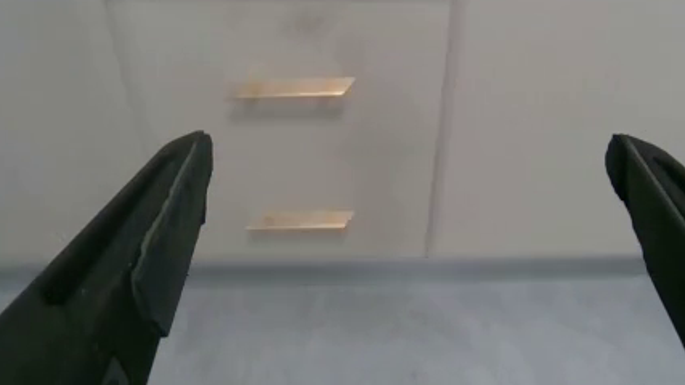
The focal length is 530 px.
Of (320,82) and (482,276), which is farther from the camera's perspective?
(482,276)

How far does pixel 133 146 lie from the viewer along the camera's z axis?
748 mm

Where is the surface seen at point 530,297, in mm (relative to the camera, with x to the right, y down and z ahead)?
(329, 184, 907)

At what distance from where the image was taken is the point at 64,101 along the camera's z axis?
2.313 feet

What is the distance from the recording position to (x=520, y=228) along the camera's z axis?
0.85 metres

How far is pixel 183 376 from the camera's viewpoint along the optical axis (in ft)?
2.78

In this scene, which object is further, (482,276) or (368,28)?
(482,276)

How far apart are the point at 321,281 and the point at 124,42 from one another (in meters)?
0.51

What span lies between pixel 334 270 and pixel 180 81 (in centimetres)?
43.4

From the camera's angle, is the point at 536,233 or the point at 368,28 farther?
the point at 536,233

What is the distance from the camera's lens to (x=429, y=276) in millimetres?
934

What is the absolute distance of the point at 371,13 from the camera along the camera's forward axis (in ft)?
2.00

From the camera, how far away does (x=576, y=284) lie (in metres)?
0.93

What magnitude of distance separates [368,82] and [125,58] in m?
0.30

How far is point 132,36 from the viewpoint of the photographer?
2.091ft

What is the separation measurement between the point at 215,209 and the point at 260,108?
0.669ft

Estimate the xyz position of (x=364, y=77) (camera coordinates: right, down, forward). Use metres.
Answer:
(0.030, -0.147, 0.666)

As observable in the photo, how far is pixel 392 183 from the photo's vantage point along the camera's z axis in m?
0.78

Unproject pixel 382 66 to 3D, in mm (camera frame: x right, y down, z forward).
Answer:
(51, -160, 655)

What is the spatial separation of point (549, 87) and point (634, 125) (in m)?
0.15

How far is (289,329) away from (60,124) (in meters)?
0.47
